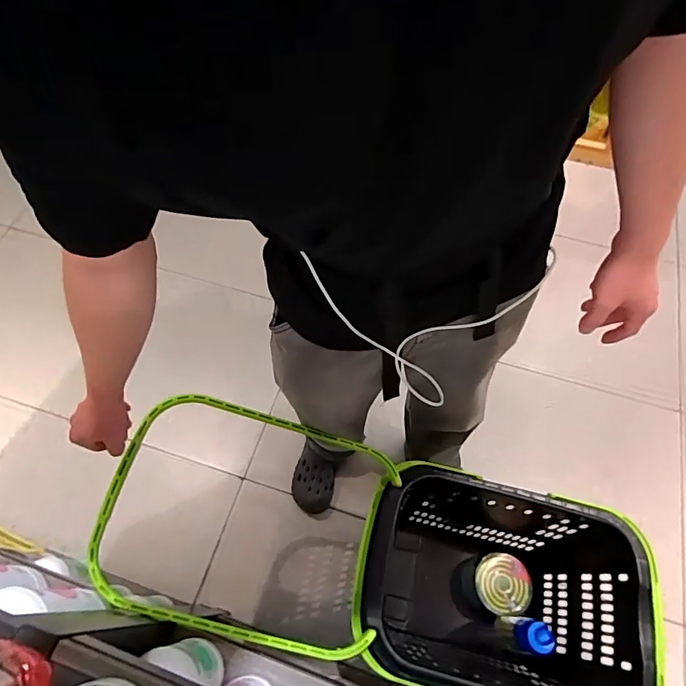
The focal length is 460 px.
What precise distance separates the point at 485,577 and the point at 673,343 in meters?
1.09

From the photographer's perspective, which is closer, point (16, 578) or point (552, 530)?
point (16, 578)

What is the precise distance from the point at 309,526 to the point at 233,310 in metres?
0.83

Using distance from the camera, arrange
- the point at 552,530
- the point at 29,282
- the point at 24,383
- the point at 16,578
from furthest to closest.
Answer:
the point at 29,282 → the point at 24,383 → the point at 552,530 → the point at 16,578

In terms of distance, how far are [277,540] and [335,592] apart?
0.672ft

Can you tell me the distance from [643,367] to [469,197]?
1528mm

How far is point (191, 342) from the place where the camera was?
1.58 m

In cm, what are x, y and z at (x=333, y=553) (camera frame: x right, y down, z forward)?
(-3.0, 57.9, 123.6)

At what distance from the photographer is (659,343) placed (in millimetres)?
1614

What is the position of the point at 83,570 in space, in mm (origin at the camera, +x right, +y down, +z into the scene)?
(-554, 489, 945)

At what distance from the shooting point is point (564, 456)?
1.46 m

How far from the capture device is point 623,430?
1.50 meters

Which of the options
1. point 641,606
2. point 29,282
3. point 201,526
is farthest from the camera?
point 29,282

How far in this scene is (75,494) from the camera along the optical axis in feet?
4.34

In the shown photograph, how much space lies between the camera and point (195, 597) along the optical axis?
1.16 metres

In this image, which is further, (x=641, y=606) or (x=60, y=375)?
(x=60, y=375)

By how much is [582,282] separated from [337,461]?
1.06 meters

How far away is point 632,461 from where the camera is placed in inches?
56.96

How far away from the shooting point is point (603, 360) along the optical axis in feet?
5.22

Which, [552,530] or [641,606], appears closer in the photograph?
[641,606]

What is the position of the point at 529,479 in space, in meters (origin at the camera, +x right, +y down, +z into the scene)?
(0.580, 0.439, 1.459)

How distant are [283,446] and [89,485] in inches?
23.50

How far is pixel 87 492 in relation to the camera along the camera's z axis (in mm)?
1339
